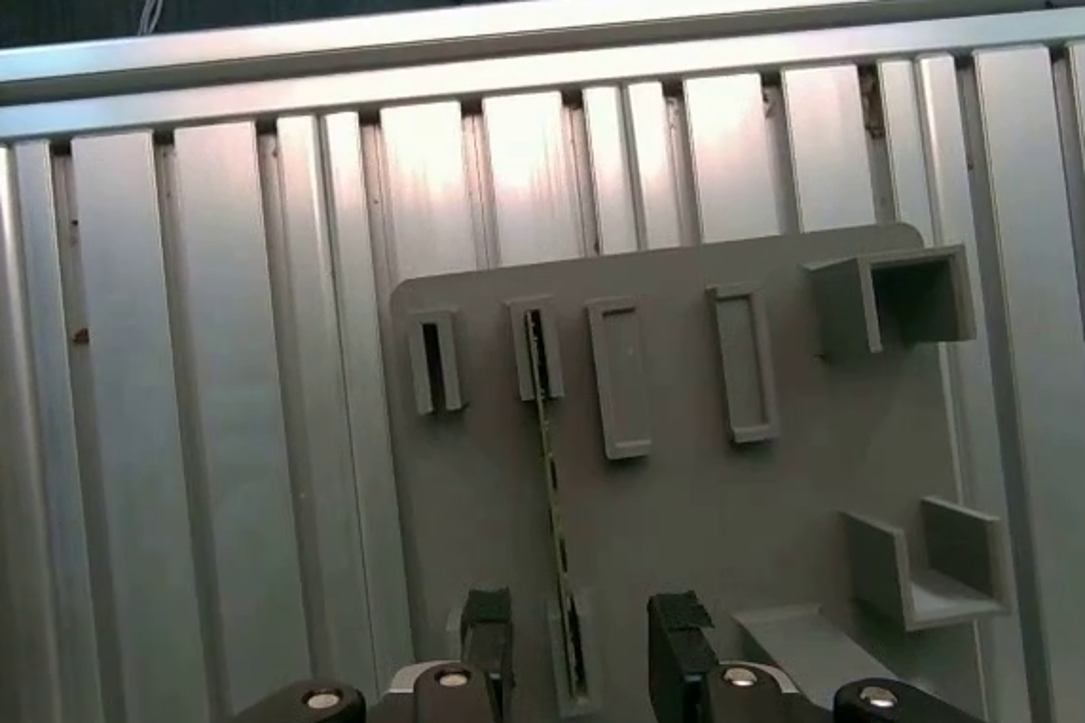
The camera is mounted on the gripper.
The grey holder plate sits 28.5 centimetres from the camera.
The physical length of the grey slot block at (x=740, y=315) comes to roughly 5.8 centimetres.
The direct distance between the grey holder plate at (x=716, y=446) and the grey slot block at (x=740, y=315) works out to 5.0 centimetres.
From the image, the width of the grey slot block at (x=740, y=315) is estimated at 1.8 centimetres.
